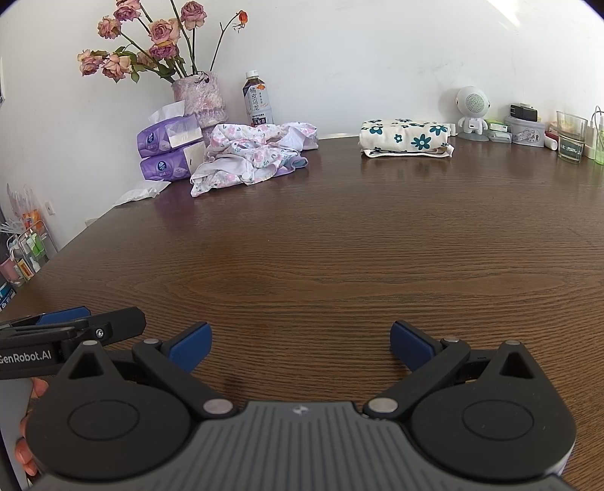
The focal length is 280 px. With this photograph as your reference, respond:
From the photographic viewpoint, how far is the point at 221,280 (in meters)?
0.233

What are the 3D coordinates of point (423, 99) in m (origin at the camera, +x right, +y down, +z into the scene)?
(0.303, -0.387, 0.575)

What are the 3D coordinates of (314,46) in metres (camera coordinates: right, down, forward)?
(0.032, -0.515, 0.556)

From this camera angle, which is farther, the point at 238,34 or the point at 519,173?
the point at 238,34

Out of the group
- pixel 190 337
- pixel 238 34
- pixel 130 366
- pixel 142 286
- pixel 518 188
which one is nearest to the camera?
pixel 130 366

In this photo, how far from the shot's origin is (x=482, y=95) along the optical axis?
1.551 feet

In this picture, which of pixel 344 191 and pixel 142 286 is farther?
pixel 344 191

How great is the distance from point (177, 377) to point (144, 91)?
97.1cm

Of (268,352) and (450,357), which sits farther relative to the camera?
(268,352)

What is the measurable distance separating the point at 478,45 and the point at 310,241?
2.262ft

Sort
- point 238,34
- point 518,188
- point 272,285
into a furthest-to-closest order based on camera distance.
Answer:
point 238,34 → point 518,188 → point 272,285

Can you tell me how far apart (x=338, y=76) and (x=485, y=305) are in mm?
644

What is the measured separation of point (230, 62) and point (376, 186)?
57.8 centimetres

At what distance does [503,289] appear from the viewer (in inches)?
6.44

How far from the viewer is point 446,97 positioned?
55.5cm

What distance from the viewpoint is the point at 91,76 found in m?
0.671

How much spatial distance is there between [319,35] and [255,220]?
55.1cm

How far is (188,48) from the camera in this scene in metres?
0.492

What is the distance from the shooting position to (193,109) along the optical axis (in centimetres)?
58.9

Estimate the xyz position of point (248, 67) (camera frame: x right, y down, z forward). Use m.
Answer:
(-0.141, -0.495, 0.614)

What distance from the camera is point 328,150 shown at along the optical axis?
55.4 cm

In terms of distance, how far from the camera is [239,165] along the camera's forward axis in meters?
0.451

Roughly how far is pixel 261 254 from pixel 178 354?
0.554 ft
